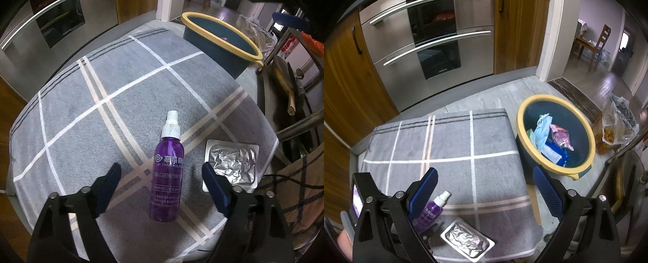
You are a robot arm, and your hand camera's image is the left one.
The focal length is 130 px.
[INFO] 3D dist the rug @ (121, 85) to the purple bottle @ (167, 176): 0.147 meters
[INFO] foreground pick, the rug @ (121, 85) vs the purple bottle @ (167, 176): The purple bottle
[INFO] estimated width of the purple bottle @ (167, 176): 0.031 meters
